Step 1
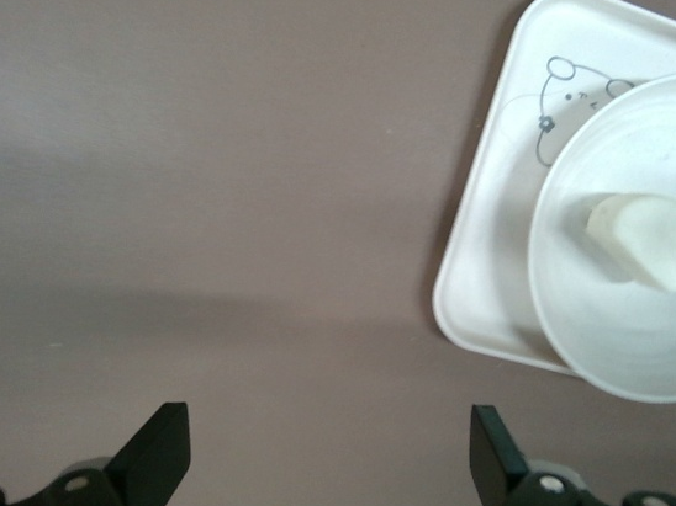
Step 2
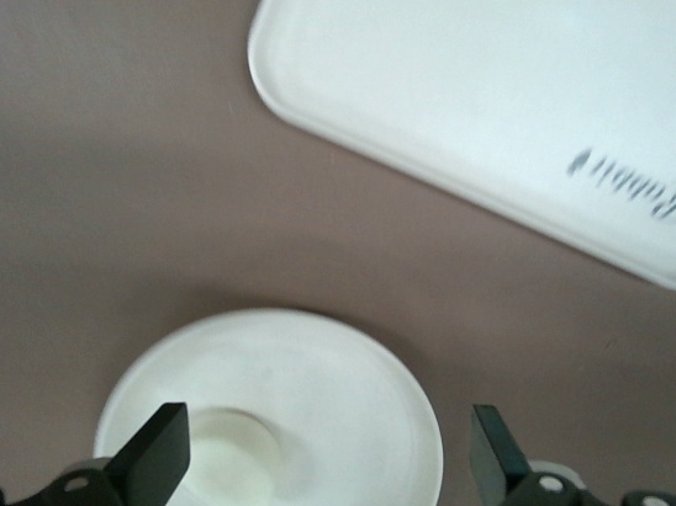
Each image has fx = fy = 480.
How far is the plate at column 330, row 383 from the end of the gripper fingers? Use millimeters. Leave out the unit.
127

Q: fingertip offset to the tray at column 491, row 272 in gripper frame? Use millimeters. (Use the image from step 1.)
right: 93, up: 38, forward: 138

